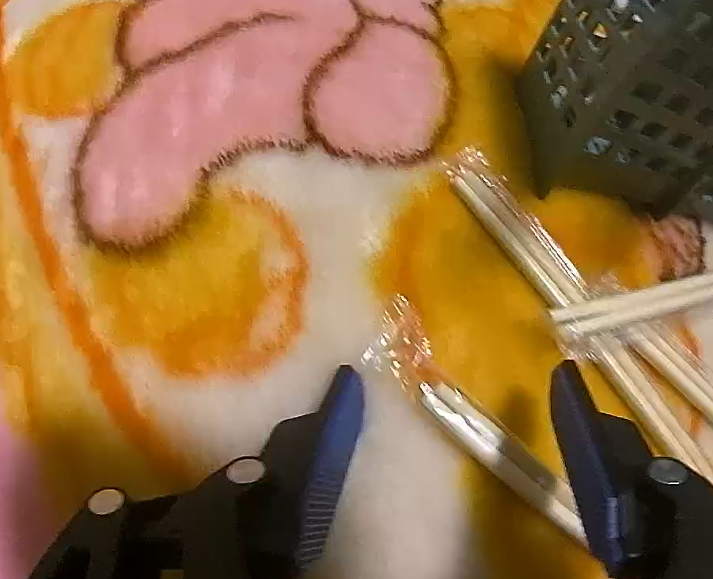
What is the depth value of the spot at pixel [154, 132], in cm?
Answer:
14.3 centimeters.
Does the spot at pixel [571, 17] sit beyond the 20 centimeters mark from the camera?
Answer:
No.
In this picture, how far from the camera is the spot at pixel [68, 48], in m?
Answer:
0.151 meters.
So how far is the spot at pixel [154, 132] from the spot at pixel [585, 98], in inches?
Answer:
5.6 inches.
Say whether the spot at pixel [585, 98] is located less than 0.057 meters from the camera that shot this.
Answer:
No.
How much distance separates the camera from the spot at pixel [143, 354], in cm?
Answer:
11.5 centimeters.
